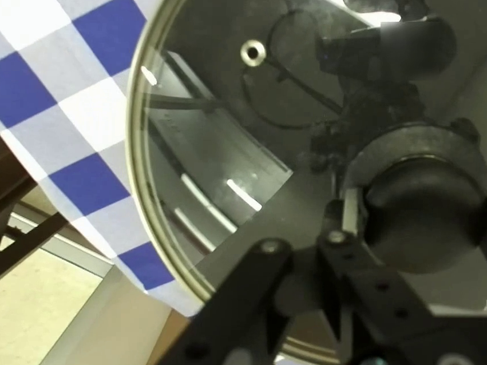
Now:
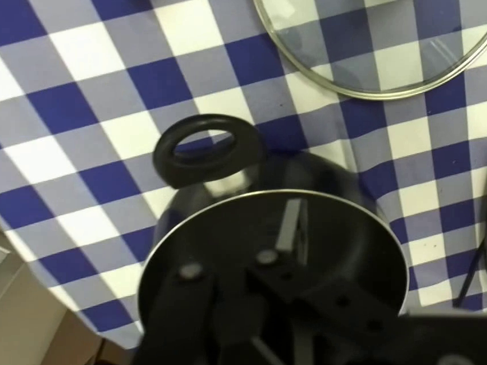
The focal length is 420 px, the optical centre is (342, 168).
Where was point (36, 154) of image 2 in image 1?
out of view
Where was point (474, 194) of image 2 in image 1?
out of view
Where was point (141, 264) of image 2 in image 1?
hidden
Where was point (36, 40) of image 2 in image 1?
out of view
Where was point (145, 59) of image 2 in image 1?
out of view
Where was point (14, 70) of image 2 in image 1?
out of view
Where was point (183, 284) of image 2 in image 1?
on the gripper
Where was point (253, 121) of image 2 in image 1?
out of view
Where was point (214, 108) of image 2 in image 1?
out of view
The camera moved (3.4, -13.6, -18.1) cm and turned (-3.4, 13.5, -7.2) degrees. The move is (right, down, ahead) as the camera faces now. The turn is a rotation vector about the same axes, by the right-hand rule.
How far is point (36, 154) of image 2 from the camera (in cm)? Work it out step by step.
In image 1: out of view, so can't triangulate
Depth by eye: about 38.0 cm
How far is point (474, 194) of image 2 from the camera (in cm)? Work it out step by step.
In image 1: out of view, so can't triangulate
Depth by eye: about 49.1 cm
